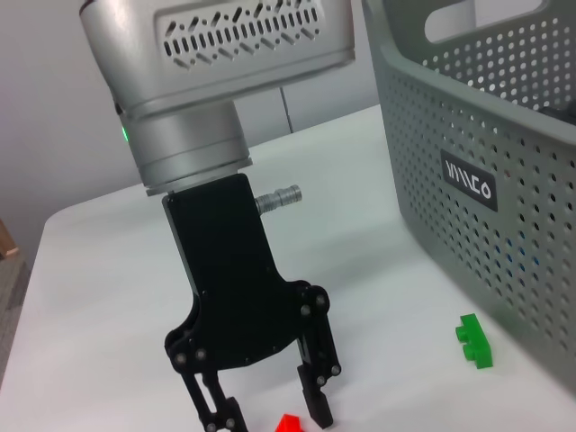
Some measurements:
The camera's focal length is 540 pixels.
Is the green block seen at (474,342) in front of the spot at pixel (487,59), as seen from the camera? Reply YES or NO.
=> YES.
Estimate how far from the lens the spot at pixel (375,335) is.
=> Maybe 36.6cm.
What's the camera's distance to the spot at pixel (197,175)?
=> That's 24.9cm.
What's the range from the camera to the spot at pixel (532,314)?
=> About 29.2cm.
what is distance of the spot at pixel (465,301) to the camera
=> The camera is 37.3cm from the spot at pixel (465,301).
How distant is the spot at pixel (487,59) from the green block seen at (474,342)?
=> Around 25.7cm.
